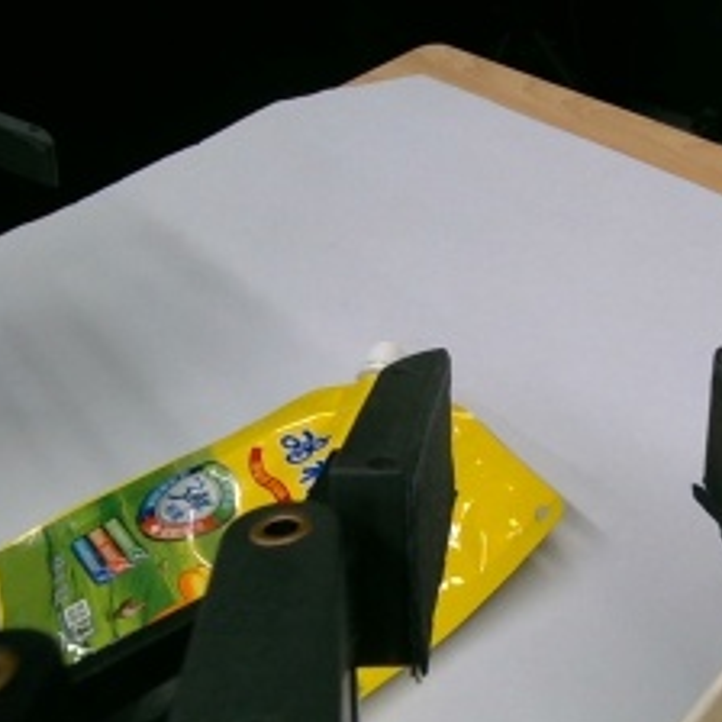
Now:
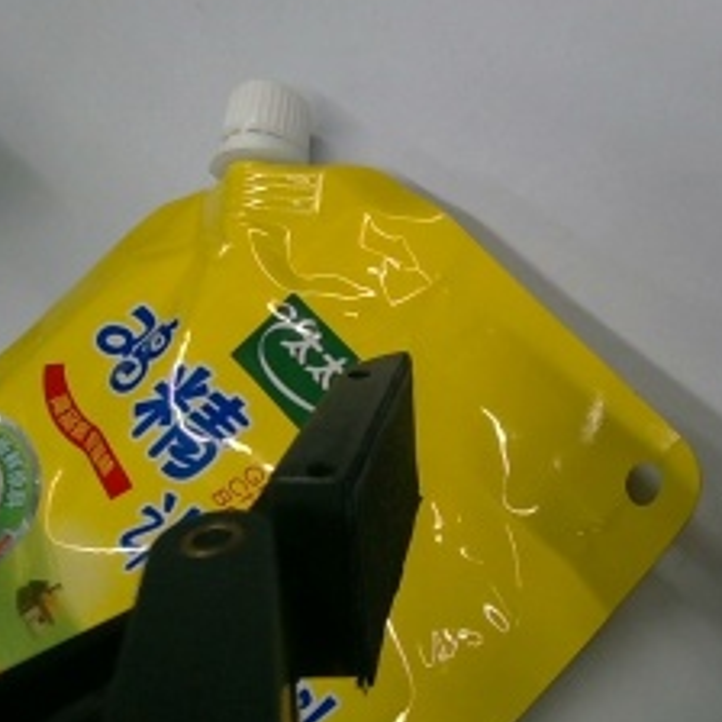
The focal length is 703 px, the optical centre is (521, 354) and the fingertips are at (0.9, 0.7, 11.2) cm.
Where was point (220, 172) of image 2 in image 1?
[360, 378]
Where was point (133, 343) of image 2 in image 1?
[301, 444]
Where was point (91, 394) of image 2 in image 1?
[274, 464]
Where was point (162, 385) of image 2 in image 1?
[319, 461]
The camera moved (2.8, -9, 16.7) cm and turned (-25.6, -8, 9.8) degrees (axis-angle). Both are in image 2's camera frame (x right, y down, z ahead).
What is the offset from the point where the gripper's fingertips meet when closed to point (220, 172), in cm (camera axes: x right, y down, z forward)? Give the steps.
Same point in image 1: (360, 378)
Lens distortion: small
Without the rotation = (360, 378) rotated by (25.6, 8, -9.8) degrees = (432, 72)
Parallax in x = 432 - 220 = 212 px
Pixels from centre = 432 - 521 = -89 px
Depth = (focal length * move right - pixels from centre * move ahead) / parallax = (703 * 2.8 - (-89) * 16.7) / 212 = (1968.4 - (-1486.3)) / 212 = 3454.7 / 212 = 16.3 cm
Right of the camera = (x - centre x) * depth / focal length = (220 - 521) * 16.3 / 703 = -7.0 cm
Down from the camera = (y - centre y) * depth / focal length = (172 - 354) * 16.3 / 703 = -4.2 cm
Offset = (right, down, depth) - fingertips = (-7.0, -4.2, 16.3) - (0.9, 0.7, 11.2) = (-7.9, -4.9, 5.1) cm
Would the fingertips close on that exact spot? no
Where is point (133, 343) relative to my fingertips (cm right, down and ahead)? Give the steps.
Same point in image 1: (301, 444)
Lens distortion: small
Without the rotation = (301, 444) rotated by (25.6, 8, -9.8) degrees = (392, 154)
Parallax in x = 392 - 133 = 259 px
Pixels from centre = 392 - 521 = -129 px
Depth = (focal length * move right - pixels from centre * move ahead) / parallax = (703 * 2.8 - (-129) * 16.7) / 259 = (1968.4 - (-2154.3)) / 259 = 4122.7 / 259 = 15.9 cm
Right of the camera = (x - centre x) * depth / focal length = (133 - 521) * 15.9 / 703 = -8.8 cm
Down from the camera = (y - centre y) * depth / focal length = (343 - 354) * 15.9 / 703 = -0.2 cm
Offset = (right, down, depth) - fingertips = (-8.8, -0.2, 15.9) - (0.9, 0.7, 11.2) = (-9.7, -0.9, 4.7) cm
Would the fingertips close on that exact spot? no
